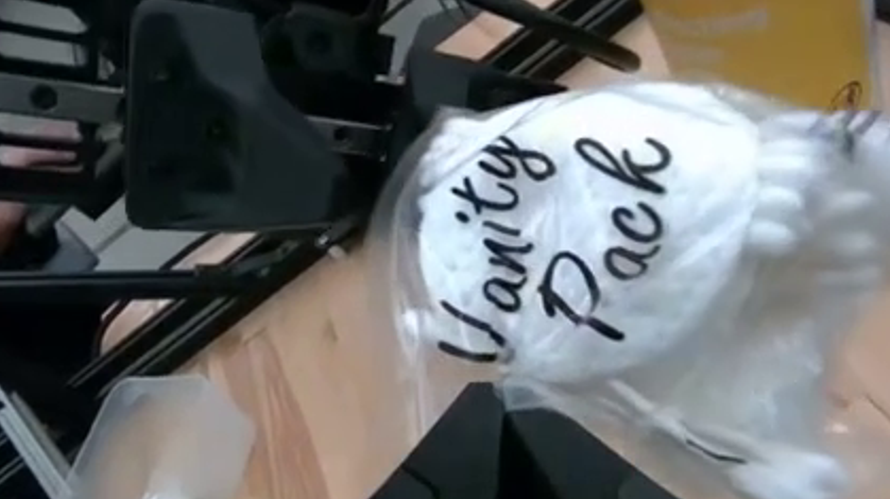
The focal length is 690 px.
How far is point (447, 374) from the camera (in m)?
0.12
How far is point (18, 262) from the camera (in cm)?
95.8
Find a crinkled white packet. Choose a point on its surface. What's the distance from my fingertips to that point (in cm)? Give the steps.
Where the fingertips would meet: pixel (497, 409), depth ≈ 10.9 cm
Crinkled white packet: pixel (602, 249), depth ≈ 10.7 cm
Ahead = object depth − fingertip depth = 10.7 − 10.9 = -0.2 cm
Right of the fingertips ≈ 1.6 cm
Down from the fingertips ≈ -2.5 cm
Straight-line distance = √(ahead² + right² + down²) = √((-0.2)² + 1.6² + (-2.5)²) = 3.0 cm
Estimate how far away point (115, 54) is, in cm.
18.9
